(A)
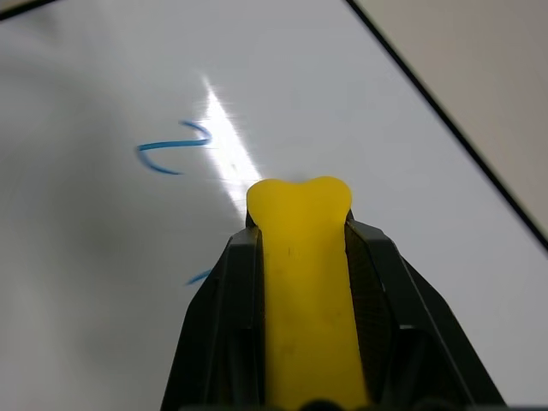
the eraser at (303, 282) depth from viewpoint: 87mm
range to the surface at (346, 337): 80mm
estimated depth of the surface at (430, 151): 138mm
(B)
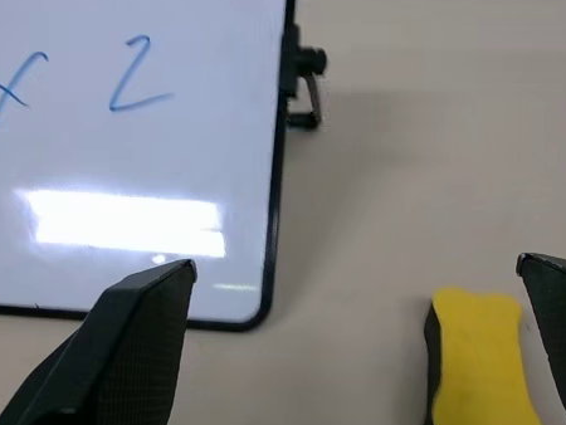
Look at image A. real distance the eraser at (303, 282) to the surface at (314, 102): 83mm
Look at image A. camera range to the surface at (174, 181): 128mm
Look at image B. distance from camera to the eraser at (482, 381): 175mm
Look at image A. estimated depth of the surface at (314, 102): 140mm
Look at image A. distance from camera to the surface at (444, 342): 61mm
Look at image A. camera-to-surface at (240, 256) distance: 78mm
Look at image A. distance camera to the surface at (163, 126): 134mm
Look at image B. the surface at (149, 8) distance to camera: 242mm
